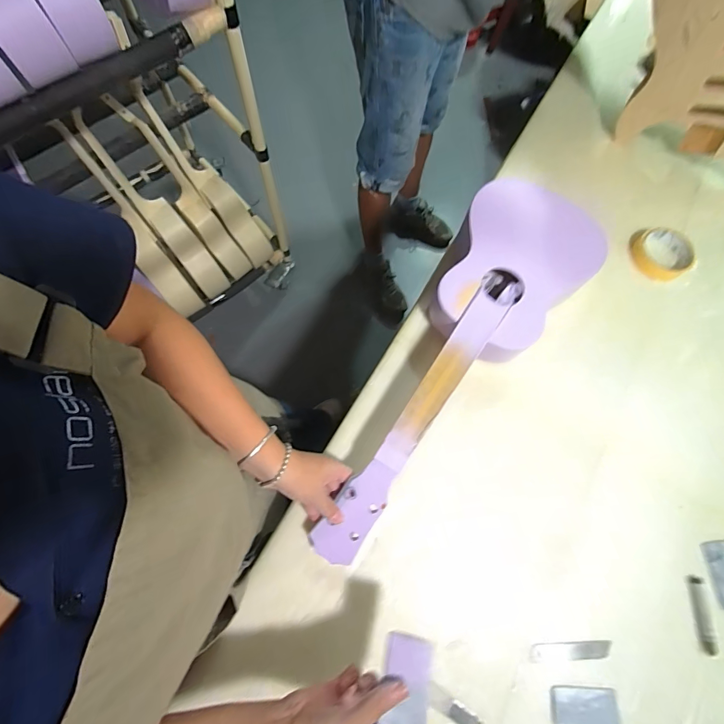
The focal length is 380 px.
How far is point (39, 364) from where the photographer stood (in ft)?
0.556

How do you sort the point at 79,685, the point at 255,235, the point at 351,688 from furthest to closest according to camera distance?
the point at 255,235, the point at 351,688, the point at 79,685

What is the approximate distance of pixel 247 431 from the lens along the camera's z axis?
0.389 metres

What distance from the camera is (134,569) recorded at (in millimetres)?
184

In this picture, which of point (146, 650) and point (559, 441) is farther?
point (559, 441)

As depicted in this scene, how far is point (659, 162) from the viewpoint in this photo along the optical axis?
69.7 cm

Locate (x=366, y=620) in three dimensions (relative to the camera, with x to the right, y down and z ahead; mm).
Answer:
(5, 304, 447)

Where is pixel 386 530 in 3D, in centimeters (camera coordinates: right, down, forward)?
(3.3, 22.5, 50.7)

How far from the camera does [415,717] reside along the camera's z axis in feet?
1.075

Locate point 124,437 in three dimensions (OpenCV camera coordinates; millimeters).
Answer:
(-119, 38, 190)

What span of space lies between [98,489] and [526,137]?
859mm

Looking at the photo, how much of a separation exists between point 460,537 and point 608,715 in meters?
0.237

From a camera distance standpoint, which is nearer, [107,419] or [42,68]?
[107,419]

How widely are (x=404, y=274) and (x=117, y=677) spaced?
146.1 cm

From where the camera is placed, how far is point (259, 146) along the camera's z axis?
919 millimetres

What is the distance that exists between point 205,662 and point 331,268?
1221mm

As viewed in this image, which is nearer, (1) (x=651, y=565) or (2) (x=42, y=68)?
(1) (x=651, y=565)

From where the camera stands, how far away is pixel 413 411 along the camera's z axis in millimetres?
463

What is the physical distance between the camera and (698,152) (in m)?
0.689

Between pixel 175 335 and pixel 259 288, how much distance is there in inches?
43.49

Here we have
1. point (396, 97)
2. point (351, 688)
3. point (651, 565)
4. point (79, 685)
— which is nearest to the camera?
point (79, 685)

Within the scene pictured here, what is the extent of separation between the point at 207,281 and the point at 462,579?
41.13 inches

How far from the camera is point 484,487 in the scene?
1.754 ft
